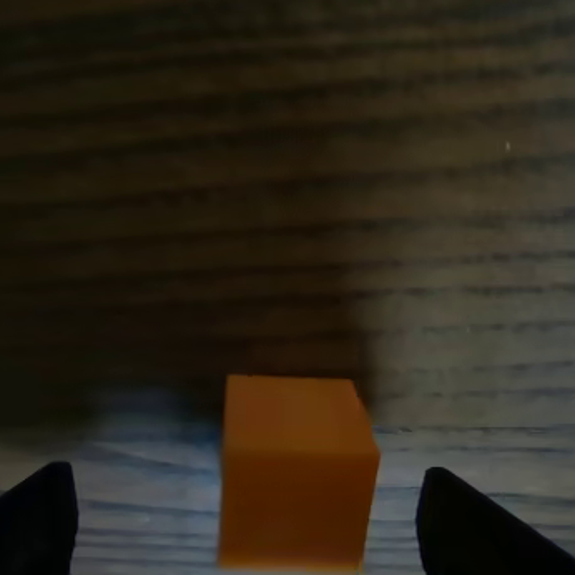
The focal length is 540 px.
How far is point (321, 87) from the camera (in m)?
0.090
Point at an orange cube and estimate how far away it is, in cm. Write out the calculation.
Pixel: (294, 474)
Edge pixels: (222, 471), (377, 478)
Apparent size = √((377 − 222)² + (478 − 471)²) = 155 px
Actual size ≈ 2.5 cm
Distance = focal length × actual size ÷ apparent size = 540 × 2.5 ÷ 155 = 8.7 cm
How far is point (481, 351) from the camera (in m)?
0.107
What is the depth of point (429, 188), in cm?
9.6
